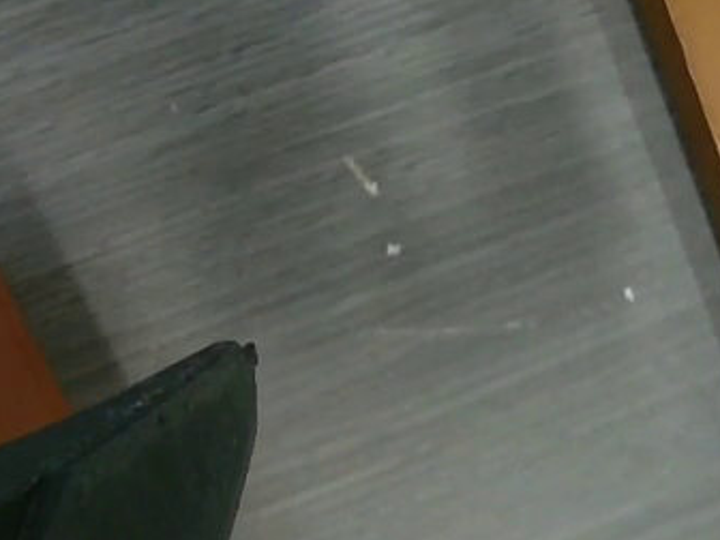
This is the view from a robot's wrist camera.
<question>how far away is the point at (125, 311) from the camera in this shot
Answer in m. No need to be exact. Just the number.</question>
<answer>0.21</answer>
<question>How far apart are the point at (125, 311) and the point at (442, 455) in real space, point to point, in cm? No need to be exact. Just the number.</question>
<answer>8</answer>
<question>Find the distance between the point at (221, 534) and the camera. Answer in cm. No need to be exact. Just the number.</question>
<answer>14</answer>
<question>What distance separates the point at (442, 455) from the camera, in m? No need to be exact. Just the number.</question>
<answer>0.22</answer>
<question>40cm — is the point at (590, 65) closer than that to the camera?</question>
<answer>yep</answer>
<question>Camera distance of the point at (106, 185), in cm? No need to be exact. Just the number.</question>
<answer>20</answer>
